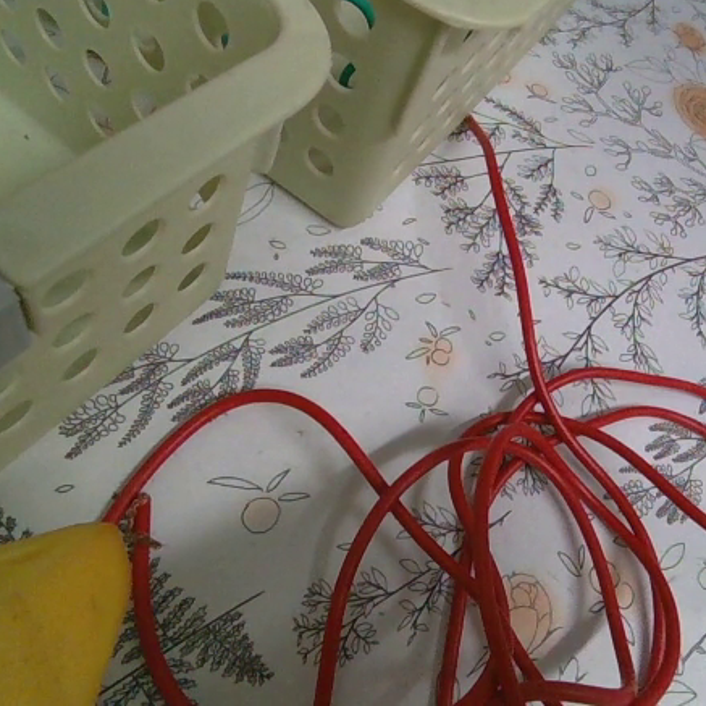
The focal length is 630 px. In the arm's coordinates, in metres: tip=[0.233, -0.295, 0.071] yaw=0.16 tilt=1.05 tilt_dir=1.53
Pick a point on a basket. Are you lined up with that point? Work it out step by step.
Basket: at (44, 42)
Where the gripper would land, going straight down: (356, 597)
Gap right in the image ~ -0.087 m
Gap up in the image ~ 0.110 m
Image right, in the arm's axes = (cos(yaw), sin(yaw)) = (cos(0.16), sin(0.16)) = (0.987, 0.159)
Image up, in the arm's axes = (-sin(yaw), cos(yaw)) = (-0.159, 0.987)
Move = gap right * image right + gap up * image up = -0.087 * (0.987, 0.159) + 0.110 * (-0.159, 0.987) = (-0.103, 0.095) m
Target = tip + move = (0.233, -0.295) + (-0.103, 0.095) = (0.130, -0.200) m
Length of the move = sqrt((-0.103)**2 + 0.095**2) = 0.140 m
Lined up (within 0.02 m)? 0.140 >= 0.02, so no
